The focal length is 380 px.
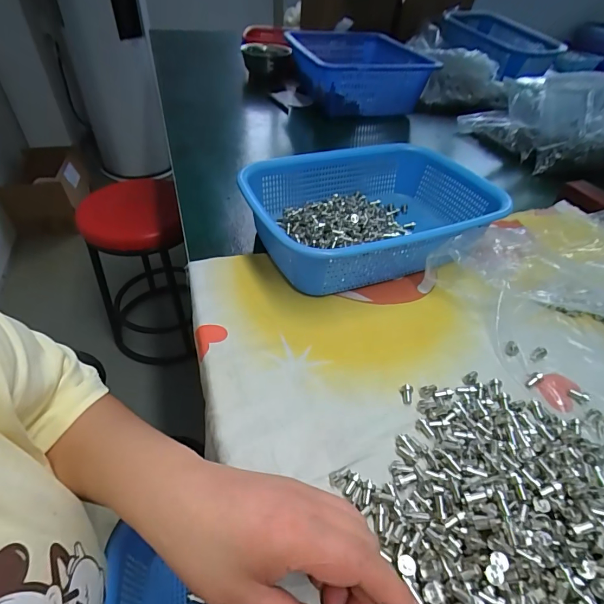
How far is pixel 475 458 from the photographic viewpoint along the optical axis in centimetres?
27.3

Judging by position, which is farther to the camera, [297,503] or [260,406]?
[260,406]

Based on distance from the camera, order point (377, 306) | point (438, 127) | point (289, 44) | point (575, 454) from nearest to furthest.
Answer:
point (575, 454) < point (377, 306) < point (438, 127) < point (289, 44)

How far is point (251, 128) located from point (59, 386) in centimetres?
63.9

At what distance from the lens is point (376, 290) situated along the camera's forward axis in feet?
1.38

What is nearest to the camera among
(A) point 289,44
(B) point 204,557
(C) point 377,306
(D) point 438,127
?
(B) point 204,557

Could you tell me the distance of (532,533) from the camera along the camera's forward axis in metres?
0.24

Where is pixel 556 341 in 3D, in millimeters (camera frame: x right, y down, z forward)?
(244, 38, 367)

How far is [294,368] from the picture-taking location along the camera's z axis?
332 mm

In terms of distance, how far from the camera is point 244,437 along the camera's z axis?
0.921ft

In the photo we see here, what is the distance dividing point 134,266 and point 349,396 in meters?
1.27

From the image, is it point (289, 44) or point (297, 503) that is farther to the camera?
point (289, 44)

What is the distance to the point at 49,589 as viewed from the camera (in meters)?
0.19

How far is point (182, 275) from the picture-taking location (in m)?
1.43

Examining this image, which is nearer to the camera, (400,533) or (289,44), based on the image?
(400,533)

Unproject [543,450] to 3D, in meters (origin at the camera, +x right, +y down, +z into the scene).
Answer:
(0.177, 0.109, 0.281)

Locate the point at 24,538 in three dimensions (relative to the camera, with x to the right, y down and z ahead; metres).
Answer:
(-0.138, 0.118, 0.190)

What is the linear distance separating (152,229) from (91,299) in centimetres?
84.6

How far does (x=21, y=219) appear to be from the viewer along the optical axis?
5.889 feet

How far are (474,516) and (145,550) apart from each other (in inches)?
10.90

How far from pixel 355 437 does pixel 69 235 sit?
1852mm

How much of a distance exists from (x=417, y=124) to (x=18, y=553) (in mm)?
913

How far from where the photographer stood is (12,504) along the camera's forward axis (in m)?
0.19
